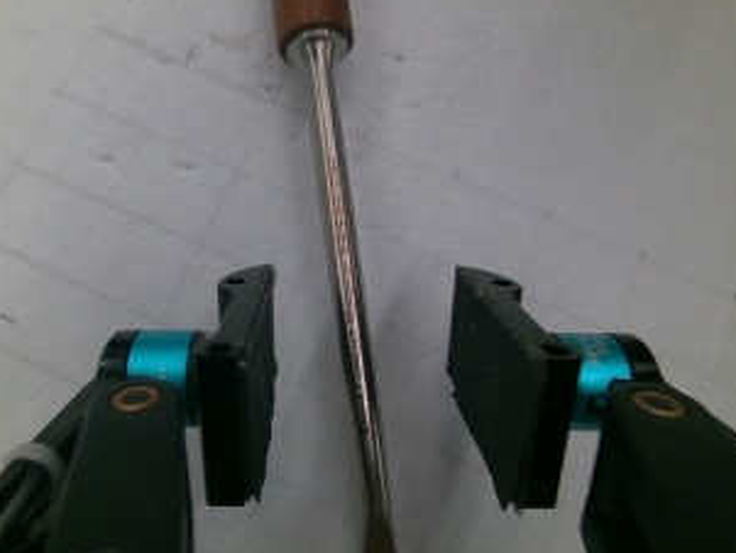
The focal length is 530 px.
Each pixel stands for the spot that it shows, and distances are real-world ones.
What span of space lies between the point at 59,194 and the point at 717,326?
157 mm

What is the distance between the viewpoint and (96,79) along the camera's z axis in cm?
12.4

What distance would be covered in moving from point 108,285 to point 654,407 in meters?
0.11

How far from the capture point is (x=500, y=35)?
0.458 feet

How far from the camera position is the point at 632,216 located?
13.4 cm

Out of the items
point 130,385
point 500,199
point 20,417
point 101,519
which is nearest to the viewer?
point 101,519

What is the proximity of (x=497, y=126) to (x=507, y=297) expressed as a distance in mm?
62

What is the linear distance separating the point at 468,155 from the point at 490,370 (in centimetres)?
6.5

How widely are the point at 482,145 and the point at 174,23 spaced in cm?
8.2

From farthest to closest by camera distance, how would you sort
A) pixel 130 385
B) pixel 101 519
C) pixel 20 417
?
pixel 20 417
pixel 130 385
pixel 101 519

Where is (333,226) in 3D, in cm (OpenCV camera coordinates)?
(-0.7, -1.1, 11.3)

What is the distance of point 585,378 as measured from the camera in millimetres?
79

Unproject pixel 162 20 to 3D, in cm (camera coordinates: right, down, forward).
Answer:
(-5.2, -6.4, 12.9)

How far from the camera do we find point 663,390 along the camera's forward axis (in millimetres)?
75

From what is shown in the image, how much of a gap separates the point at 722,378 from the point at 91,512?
13.5 cm

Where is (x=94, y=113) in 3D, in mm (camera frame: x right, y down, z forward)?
(-66, -39, 122)

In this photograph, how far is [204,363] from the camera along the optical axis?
0.07m

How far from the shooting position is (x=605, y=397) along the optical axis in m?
0.08

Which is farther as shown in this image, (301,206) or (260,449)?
(301,206)

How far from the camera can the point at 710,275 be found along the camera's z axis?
0.13m

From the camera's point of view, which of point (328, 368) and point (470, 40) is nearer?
point (328, 368)

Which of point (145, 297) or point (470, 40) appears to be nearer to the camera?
point (145, 297)

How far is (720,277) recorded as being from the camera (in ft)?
0.44
